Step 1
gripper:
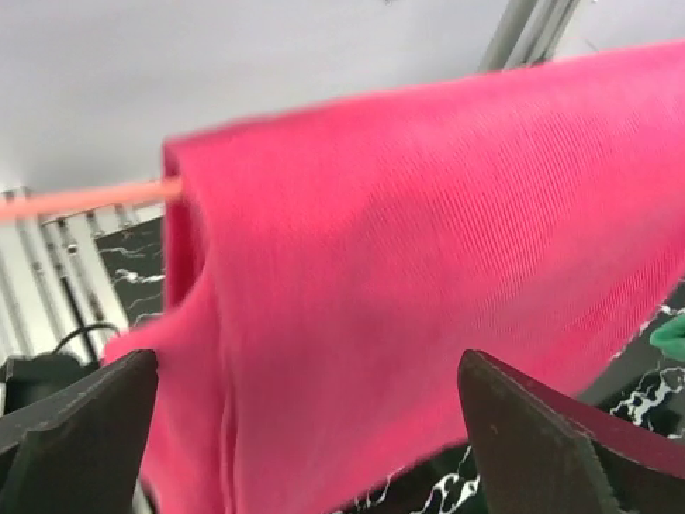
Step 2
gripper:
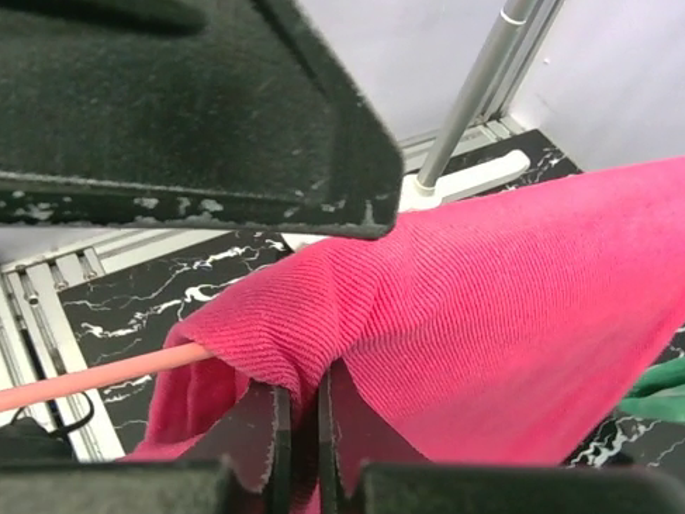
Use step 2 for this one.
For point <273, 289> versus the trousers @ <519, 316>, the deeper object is the trousers @ <519, 316>.
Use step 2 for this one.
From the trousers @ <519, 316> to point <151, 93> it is 13 cm.
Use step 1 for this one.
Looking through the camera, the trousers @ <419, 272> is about 15 cm away.
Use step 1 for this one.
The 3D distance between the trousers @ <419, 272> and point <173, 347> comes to 7 cm.
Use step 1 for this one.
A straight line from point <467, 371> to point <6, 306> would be 48 cm long.
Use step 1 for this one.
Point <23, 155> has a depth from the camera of 54 cm.
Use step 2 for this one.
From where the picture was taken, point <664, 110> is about 70 cm away.
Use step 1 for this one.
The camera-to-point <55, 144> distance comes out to 55 cm.
